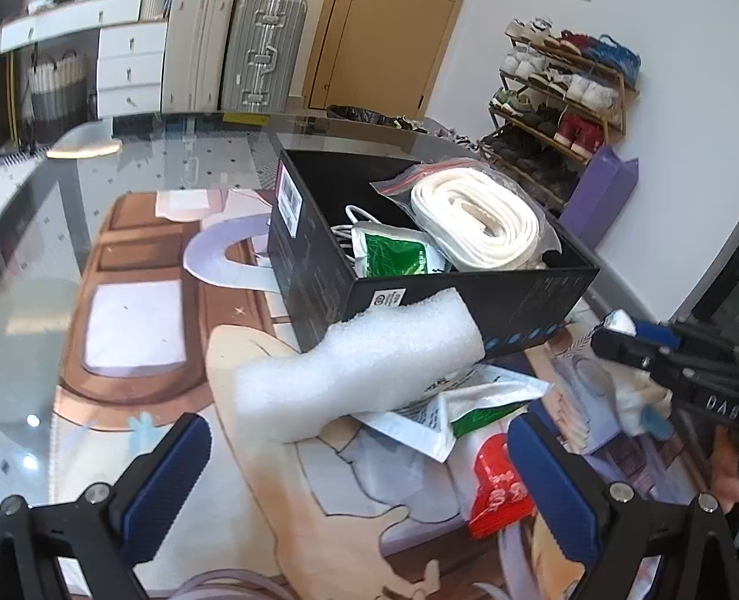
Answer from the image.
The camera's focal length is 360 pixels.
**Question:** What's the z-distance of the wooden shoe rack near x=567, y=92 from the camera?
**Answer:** 118.1 cm.

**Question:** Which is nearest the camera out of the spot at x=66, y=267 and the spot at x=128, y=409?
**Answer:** The spot at x=128, y=409.

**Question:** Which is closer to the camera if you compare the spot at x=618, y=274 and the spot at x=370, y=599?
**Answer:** The spot at x=370, y=599.

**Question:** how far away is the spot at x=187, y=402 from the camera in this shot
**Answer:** 14.2 cm.

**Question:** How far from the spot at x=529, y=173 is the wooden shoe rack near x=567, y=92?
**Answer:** 44.5 cm.

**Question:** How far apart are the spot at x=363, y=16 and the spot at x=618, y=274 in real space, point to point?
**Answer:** 209.5 cm.

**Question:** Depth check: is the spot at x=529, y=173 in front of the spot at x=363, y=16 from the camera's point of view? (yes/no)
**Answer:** Yes.

